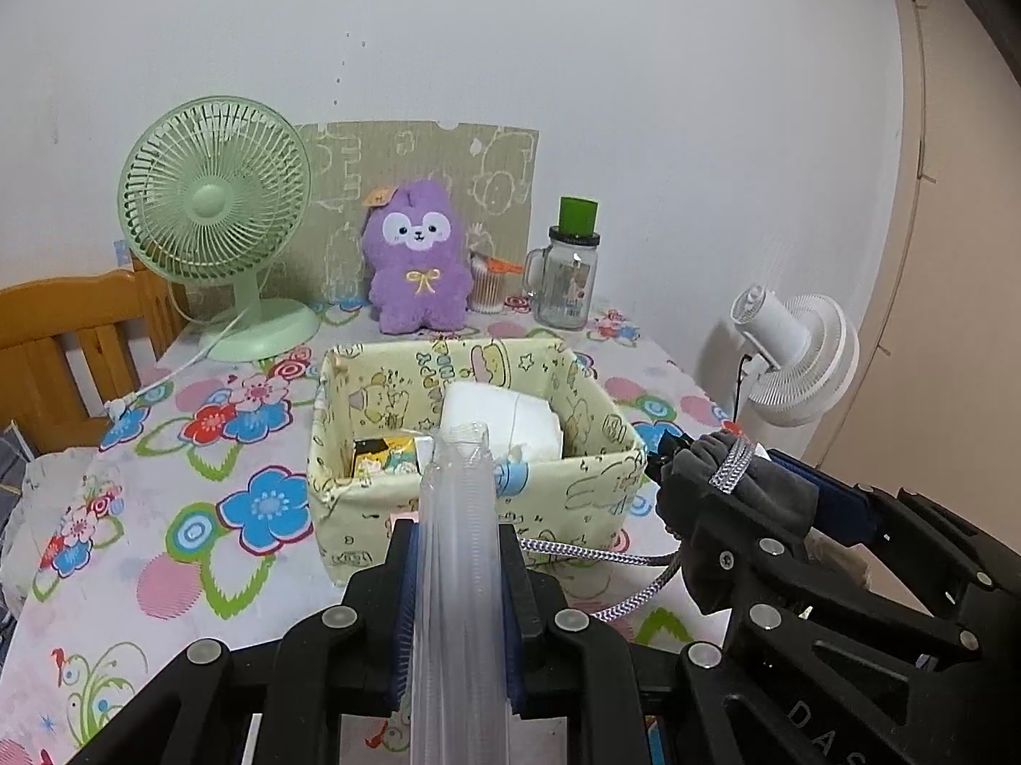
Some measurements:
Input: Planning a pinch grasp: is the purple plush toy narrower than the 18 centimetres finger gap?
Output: Yep
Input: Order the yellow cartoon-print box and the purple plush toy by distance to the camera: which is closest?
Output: yellow cartoon-print box
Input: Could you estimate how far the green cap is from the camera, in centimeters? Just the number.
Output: 52.2
